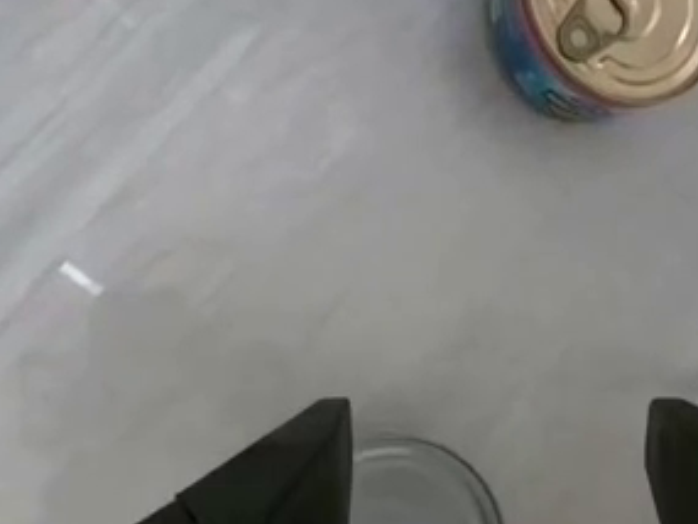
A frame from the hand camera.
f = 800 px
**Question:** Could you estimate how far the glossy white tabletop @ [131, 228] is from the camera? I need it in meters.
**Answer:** Around 0.282 metres.

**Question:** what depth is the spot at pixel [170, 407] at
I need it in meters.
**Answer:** Around 0.280 metres.

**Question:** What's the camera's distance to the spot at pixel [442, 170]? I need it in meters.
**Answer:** Around 0.311 metres.

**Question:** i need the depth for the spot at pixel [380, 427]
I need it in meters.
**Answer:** Around 0.297 metres.

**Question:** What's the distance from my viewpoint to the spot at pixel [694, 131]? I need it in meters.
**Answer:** Around 0.341 metres.

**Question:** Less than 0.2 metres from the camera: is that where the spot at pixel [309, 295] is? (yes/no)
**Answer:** No.

